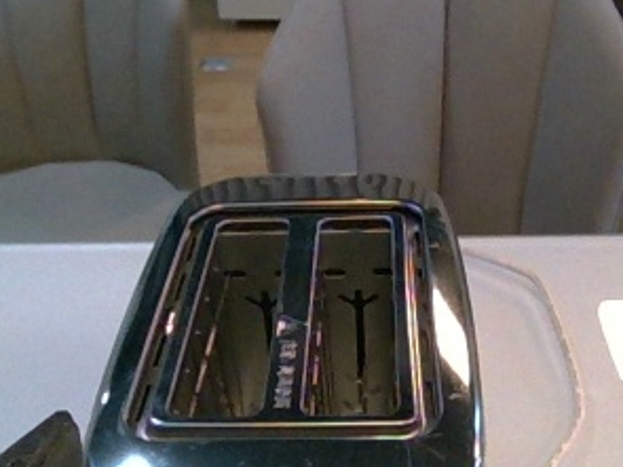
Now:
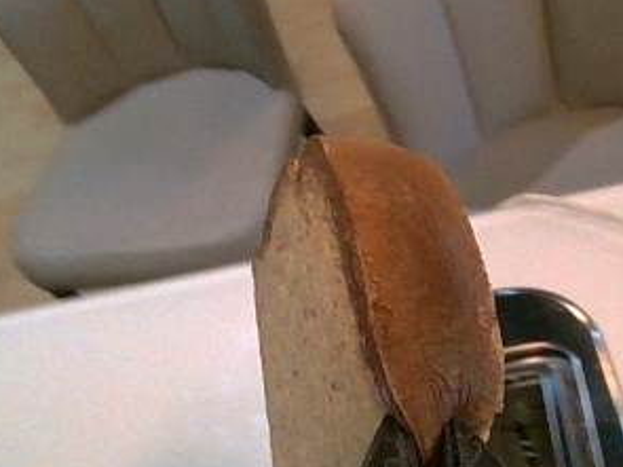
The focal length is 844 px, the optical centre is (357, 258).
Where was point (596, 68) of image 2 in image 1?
[476, 216]
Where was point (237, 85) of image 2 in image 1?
[144, 179]
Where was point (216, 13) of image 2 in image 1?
[144, 108]
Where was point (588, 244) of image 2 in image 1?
hidden
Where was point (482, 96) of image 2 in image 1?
hidden
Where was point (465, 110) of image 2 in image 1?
hidden
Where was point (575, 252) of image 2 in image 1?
hidden
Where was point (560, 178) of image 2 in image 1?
hidden
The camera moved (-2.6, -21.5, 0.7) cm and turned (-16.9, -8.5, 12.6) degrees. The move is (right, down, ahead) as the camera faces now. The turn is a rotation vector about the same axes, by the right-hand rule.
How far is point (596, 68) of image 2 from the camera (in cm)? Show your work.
Match in image 1: (476, 216)
Lens distortion: small
With the camera's turn undone = (476, 216) rotated by (16.9, 8.5, -12.6) degrees = (577, -92)
Disparity in y = -92 - 68 = -160 px
Pixels from centre = -92 - 258 = -350 px
Depth = (focal length * move down - pixels from centre * move ahead) / disparity = (844 * (-21.5) - (-350) * 0.7) / (-160) = (-18146 - (-245)) / (-160) = -17901 / (-160) = 111.9 cm
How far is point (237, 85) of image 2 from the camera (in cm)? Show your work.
Match in image 1: (144, 179)
Lens distortion: small
With the camera's turn undone = (144, 179) rotated by (16.9, 8.5, -12.6) degrees = (223, -41)
Disparity in y = -41 - 85 = -126 px
Pixels from centre = -41 - 258 = -299 px
Depth = (focal length * move down - pixels from centre * move ahead) / disparity = (844 * (-21.5) - (-299) * 0.7) / (-126) = (-18146 - (-209.3)) / (-126) = -17936.7 / (-126) = 142.4 cm
